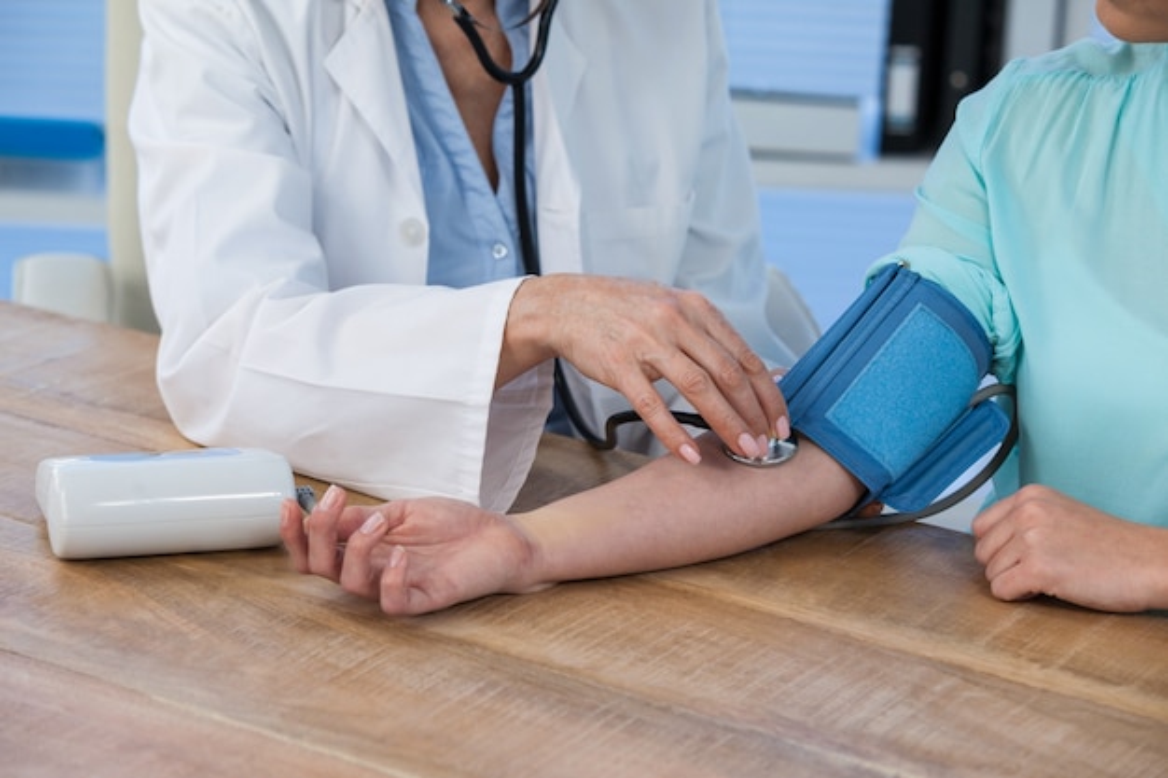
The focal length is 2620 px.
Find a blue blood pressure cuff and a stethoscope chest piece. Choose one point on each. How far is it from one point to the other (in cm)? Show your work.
Blue blood pressure cuff: at (898, 390), depth ≈ 148.4 cm
Stethoscope chest piece: at (767, 458), depth ≈ 145.5 cm
Difference in the image plane ≈ 8.5 cm
Depth difference = 148.4 - 145.5 = 2.9 cm
Total distance = sqrt(difference in the image plane^2 + depth difference^2) = sqrt(8.5^2 + 2.9^2) = 9.0 cm
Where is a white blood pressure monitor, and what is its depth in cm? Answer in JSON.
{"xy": [163, 500], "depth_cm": 136.3}
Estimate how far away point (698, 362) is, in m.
1.410
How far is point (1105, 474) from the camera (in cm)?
150.1
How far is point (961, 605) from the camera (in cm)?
134.9
